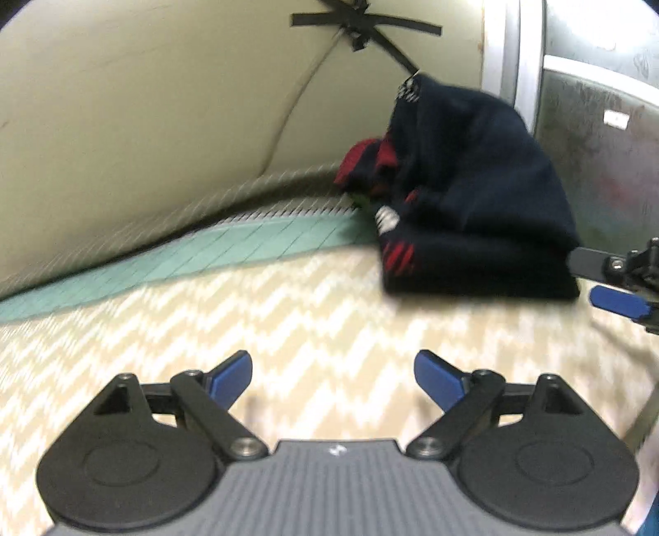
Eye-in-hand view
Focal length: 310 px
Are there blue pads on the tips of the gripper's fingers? Yes, the gripper's fingertips have blue pads.
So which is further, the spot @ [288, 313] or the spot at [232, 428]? the spot @ [288, 313]
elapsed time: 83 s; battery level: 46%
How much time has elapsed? 83 s
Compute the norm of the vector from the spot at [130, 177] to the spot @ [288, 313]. around 277 millimeters
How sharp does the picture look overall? Somewhat soft and slightly blurry.
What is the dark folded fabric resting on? It is resting on a cream and tan zigzag-patterned surface.
